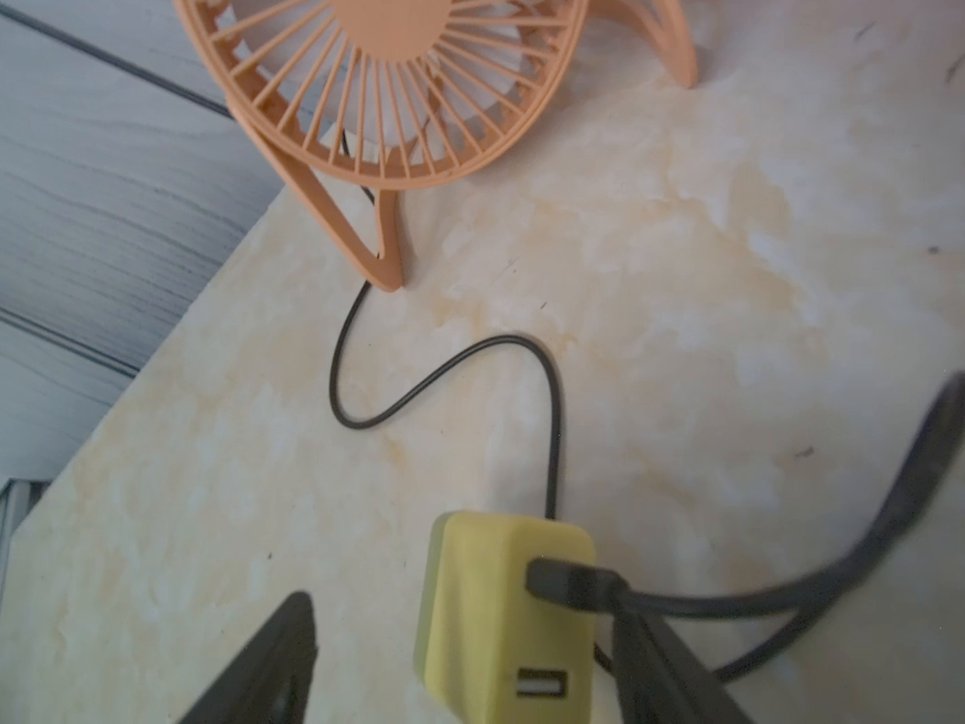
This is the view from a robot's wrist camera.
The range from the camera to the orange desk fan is 13.8 cm.
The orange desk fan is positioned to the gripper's left.
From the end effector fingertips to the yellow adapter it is 1.2 cm.
